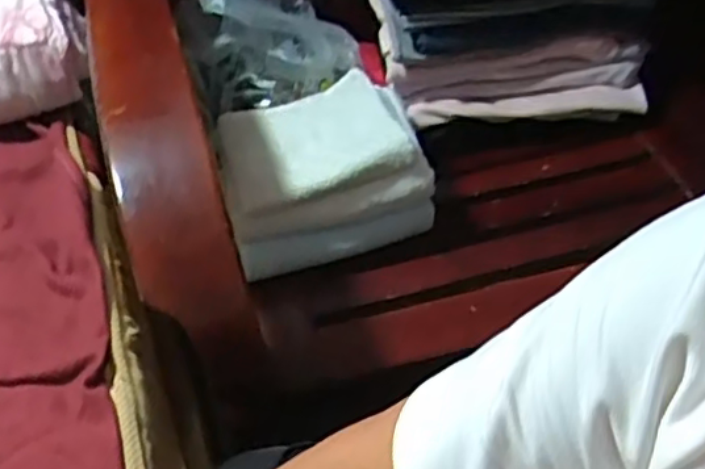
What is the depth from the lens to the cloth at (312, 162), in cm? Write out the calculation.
Edge pixels: (226, 206), (418, 142)
Real span across the line of sight ~ 19.8 cm
Span in the image = sqrt((418 - 226)**2 + (206 - 142)**2) = 202 px
Focal length ~ 820 px
Depth = focal length * real span / span in the image = 820 * 19.8 / 202 = 80.4 cm
